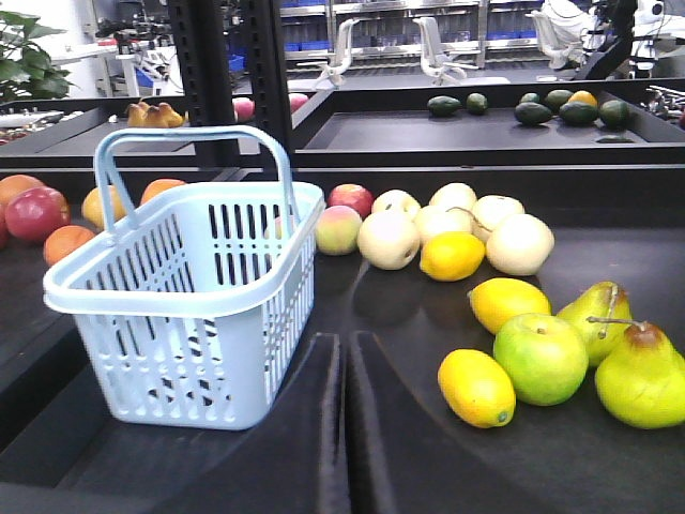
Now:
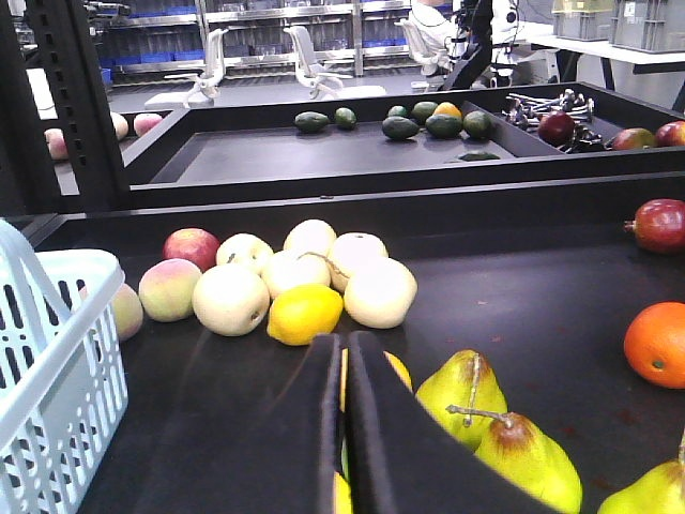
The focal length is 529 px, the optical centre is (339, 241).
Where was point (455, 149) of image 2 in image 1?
[589, 135]
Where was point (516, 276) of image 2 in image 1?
[648, 247]
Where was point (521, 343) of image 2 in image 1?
[650, 298]
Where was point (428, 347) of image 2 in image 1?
[560, 293]
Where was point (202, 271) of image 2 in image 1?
[363, 217]
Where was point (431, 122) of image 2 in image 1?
[566, 109]
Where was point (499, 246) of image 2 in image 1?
[632, 221]
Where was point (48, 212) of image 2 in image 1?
[232, 166]
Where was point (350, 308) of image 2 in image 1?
[491, 256]
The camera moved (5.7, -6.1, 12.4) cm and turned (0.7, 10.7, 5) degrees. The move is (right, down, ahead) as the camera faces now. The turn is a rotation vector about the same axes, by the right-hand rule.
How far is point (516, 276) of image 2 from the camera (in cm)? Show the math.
Match in image 1: (648, 247)
Lens distortion: small
Without the rotation = (648, 247) rotated by (-0.7, -10.7, -5) degrees = (527, 232)
Disparity in y = 232 - 276 = -44 px
Pixels from centre = 232 - 241 = -9 px
Depth = (focal length * move down - pixels from centre * move ahead) / disparity = (529 * (-6.1) - (-9) * 12.4) / (-44) = (-3226.9 - (-111.6)) / (-44) = -3115.3 / (-44) = 70.8 cm
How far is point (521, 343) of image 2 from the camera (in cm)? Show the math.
Match in image 1: (650, 298)
Lens distortion: small
Without the rotation = (650, 298) rotated by (-0.7, -10.7, -5) degrees = (533, 278)
Disparity in y = 278 - 343 = -65 px
Pixels from centre = 278 - 241 = 37 px
Depth = (focal length * move down - pixels from centre * move ahead) / disparity = (529 * (-6.1) - 37 * 12.4) / (-65) = (-3226.9 - 458.8) / (-65) = -3685.7 / (-65) = 56.7 cm
